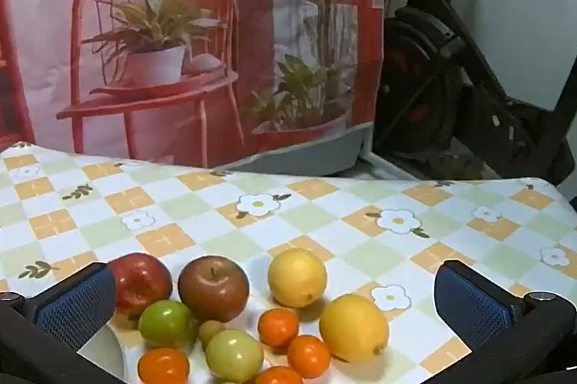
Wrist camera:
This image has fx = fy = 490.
> Judging by the image, how wide do you think the darker red apple at (211, 285) is?
6.5cm
> how far away is the black exercise bike at (441, 92) from the camera in this shot
143.5cm
